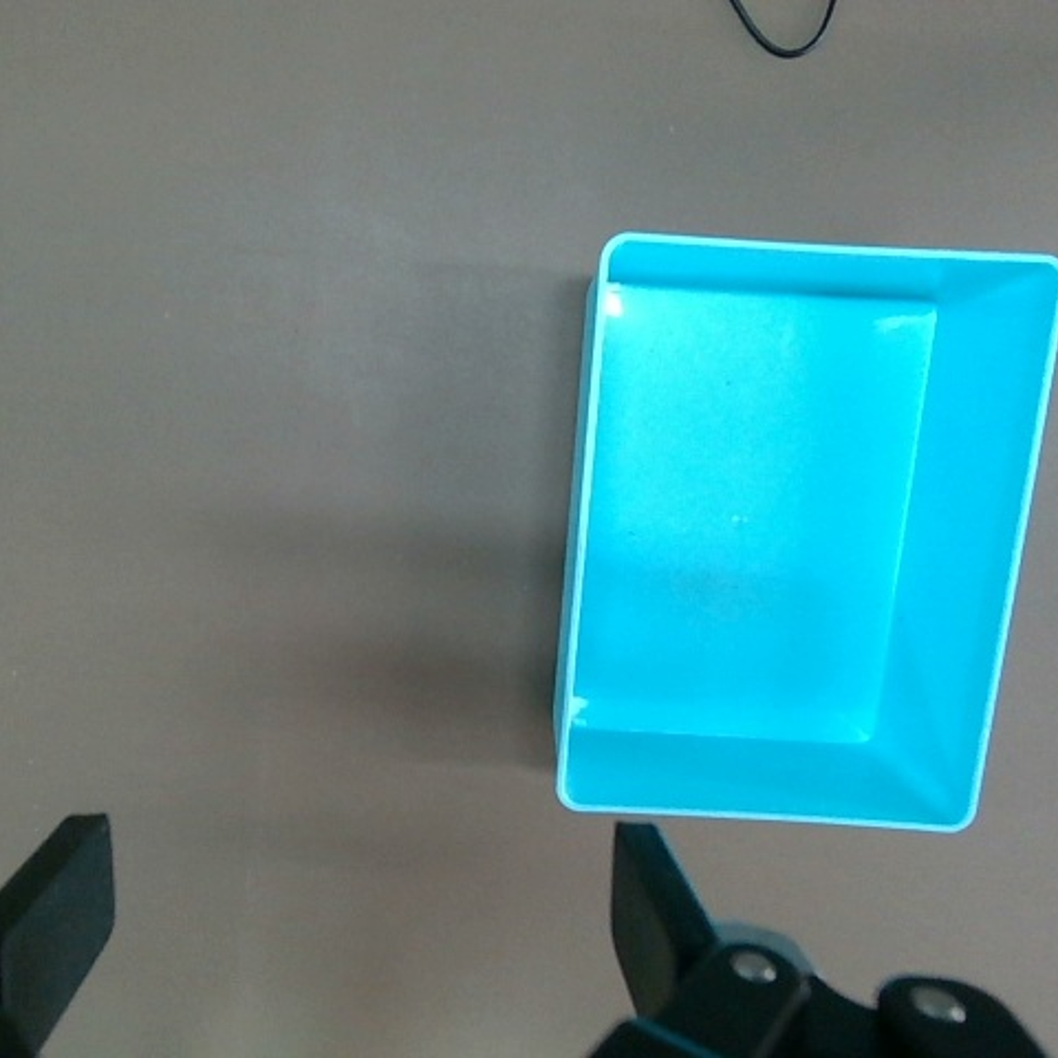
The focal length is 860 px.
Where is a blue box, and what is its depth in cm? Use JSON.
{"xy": [810, 419], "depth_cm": 54.5}
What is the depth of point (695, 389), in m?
0.544
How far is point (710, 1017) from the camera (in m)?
0.096
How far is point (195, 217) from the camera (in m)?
0.538
